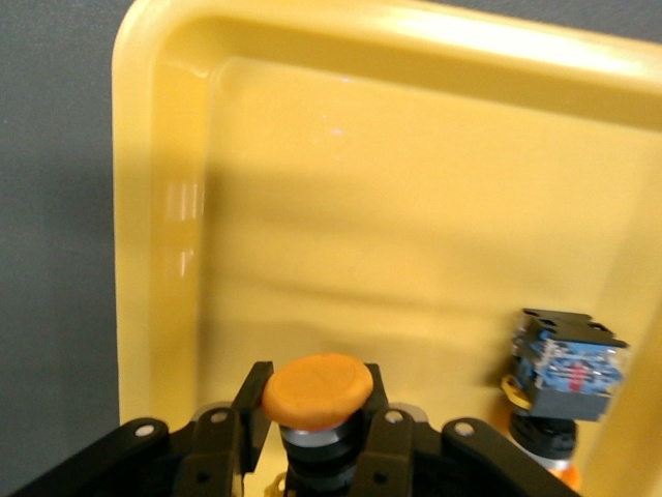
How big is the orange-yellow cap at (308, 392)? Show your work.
Real size: about 3.4 cm
Edges: (264, 392), (370, 392)
Size in pixels = 370 - 264 = 106 px
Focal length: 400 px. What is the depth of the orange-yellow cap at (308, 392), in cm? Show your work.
Depth = focal length * real size / size in pixels = 400 * 3.4 / 106 = 12.8 cm
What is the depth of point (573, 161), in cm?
16.7
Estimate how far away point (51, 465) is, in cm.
23.2
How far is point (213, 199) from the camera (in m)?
0.175
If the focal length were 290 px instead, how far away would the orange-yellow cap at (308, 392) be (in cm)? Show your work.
Depth = focal length * real size / size in pixels = 290 * 3.4 / 106 = 9.3 cm
